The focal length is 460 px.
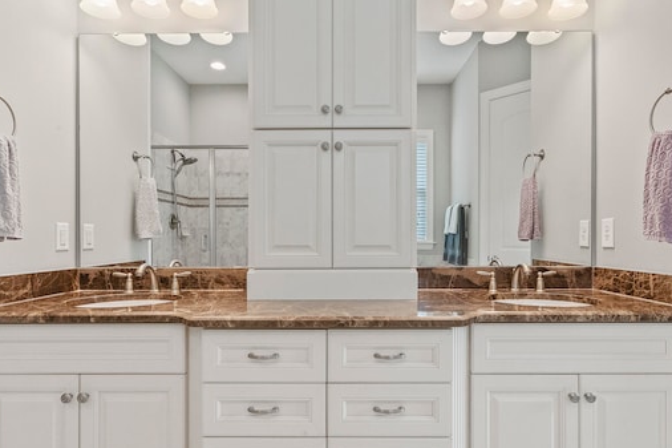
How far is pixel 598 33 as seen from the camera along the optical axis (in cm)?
209

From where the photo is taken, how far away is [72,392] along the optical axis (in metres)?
1.41

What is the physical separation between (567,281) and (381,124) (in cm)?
112

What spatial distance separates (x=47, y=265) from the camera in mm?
1856

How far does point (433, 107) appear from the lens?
2.04 metres

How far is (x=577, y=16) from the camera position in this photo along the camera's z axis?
2.10 m

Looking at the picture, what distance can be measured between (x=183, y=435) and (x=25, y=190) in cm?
111

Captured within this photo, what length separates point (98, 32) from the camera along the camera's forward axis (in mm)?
2106

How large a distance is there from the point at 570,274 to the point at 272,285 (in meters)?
1.35

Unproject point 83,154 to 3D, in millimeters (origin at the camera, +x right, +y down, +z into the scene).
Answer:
(-1157, -314, 2074)

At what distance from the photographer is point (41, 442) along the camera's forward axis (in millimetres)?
1412

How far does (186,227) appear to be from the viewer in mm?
2069

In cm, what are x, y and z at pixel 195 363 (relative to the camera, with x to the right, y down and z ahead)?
(-45, 44, 143)

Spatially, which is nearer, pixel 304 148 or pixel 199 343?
pixel 199 343

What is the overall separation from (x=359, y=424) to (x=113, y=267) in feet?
4.52

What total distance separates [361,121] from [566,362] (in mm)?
1118

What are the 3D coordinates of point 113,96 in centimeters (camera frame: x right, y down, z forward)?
(-103, -59, 212)

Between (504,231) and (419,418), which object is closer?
(419,418)

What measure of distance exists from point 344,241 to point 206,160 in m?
0.75

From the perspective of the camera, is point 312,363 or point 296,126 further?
point 296,126

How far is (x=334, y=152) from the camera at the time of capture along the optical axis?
1.84 metres
